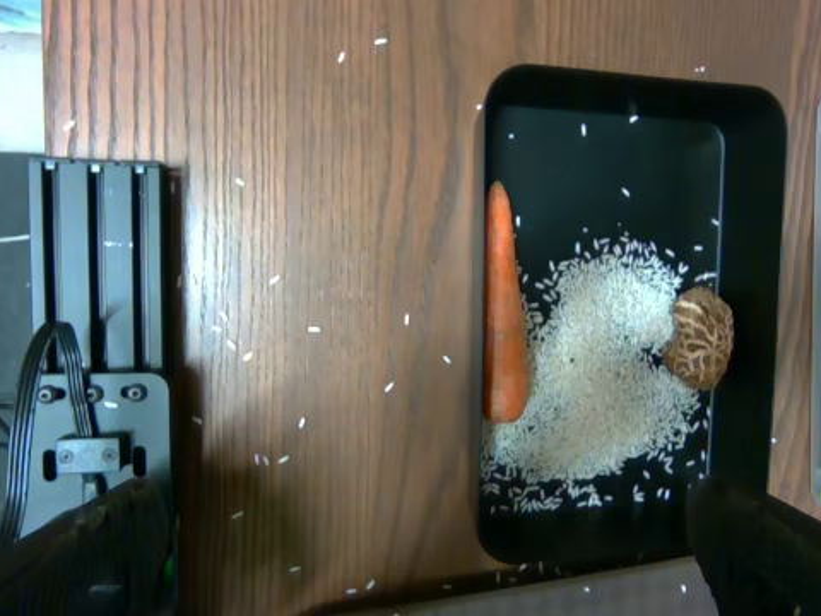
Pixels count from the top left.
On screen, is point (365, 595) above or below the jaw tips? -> below
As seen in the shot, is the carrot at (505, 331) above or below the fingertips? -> above
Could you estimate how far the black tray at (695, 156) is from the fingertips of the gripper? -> 333 millimeters
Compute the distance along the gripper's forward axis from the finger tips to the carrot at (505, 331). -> 201 millimeters
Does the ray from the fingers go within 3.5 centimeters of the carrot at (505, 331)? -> no
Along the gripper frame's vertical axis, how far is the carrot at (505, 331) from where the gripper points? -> down: 74 millimeters
